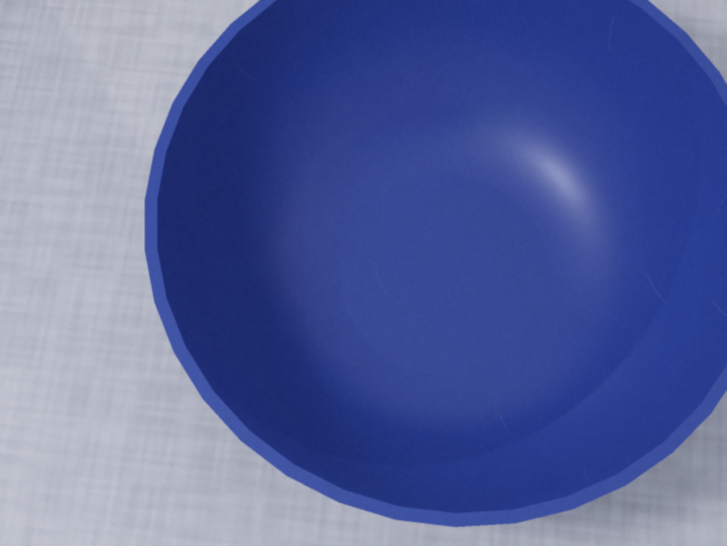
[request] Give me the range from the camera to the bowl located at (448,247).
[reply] Approx. 314 mm
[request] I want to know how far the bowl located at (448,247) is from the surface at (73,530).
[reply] Approx. 128 mm
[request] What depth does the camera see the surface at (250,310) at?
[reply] Approx. 293 mm
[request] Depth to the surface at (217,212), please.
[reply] Approx. 292 mm
